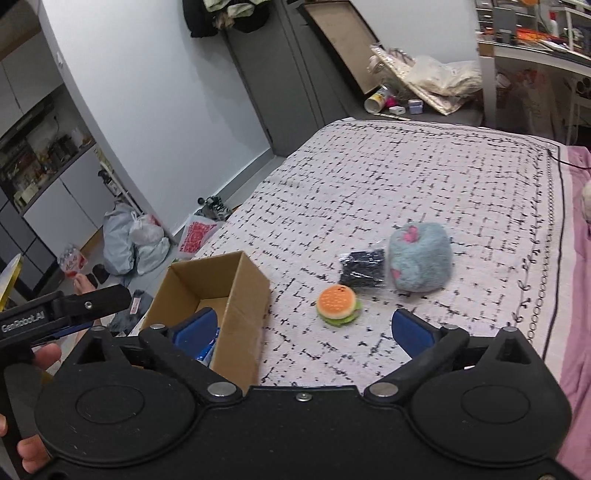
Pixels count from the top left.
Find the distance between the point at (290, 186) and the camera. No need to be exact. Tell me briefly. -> The point at (290, 186) lies at roughly 61 centimeters from the camera.
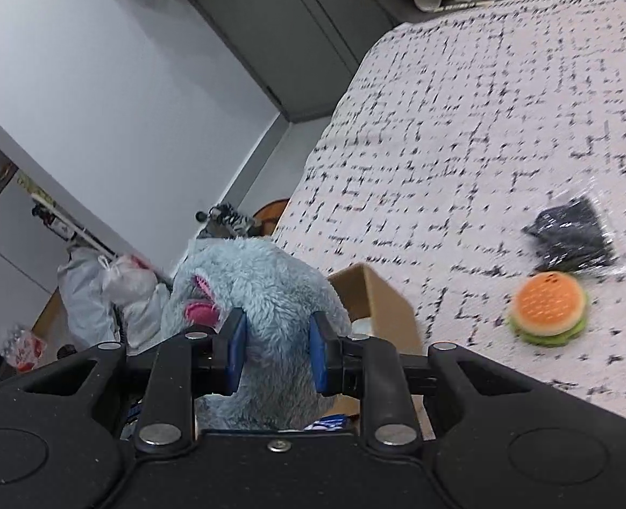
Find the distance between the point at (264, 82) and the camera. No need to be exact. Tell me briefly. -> The point at (264, 82) lies at roughly 162 centimeters from the camera.
